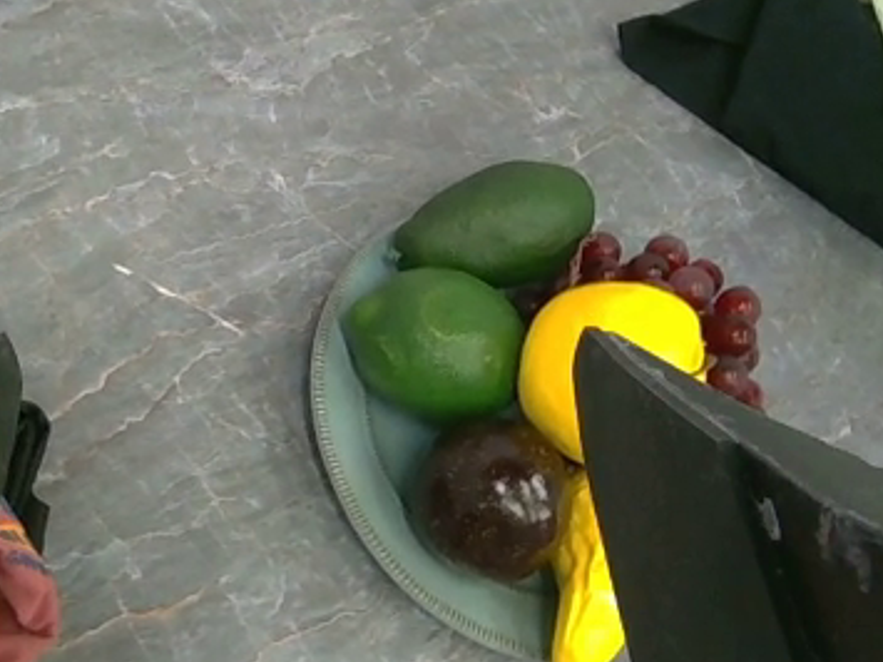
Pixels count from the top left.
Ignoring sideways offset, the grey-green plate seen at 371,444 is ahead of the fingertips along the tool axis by 122 mm.
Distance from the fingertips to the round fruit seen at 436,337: 260 mm.
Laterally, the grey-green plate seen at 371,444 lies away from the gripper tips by 31 mm to the right.
